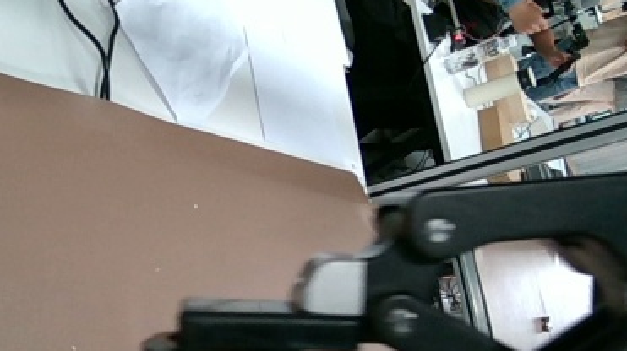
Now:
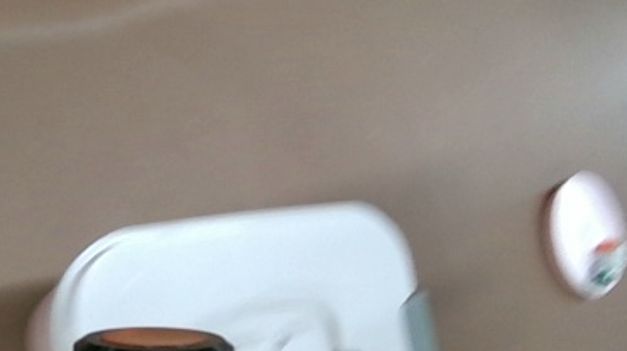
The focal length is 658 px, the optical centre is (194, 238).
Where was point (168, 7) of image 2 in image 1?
out of view
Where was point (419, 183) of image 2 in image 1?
out of view
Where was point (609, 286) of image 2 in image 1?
out of view
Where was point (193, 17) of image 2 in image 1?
out of view
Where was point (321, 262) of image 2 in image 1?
out of view
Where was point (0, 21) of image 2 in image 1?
out of view
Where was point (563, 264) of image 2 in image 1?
out of view
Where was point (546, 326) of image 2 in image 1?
out of view
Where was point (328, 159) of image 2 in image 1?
out of view
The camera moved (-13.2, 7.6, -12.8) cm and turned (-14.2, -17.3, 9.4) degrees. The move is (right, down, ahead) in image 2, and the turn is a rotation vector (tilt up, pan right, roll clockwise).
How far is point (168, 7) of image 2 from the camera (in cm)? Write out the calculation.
In image 1: out of view, so can't triangulate
Depth by eye ≈ 66.8 cm
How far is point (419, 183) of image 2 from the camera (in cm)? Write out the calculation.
In image 1: out of view, so can't triangulate
Depth by eye ≈ 83.0 cm
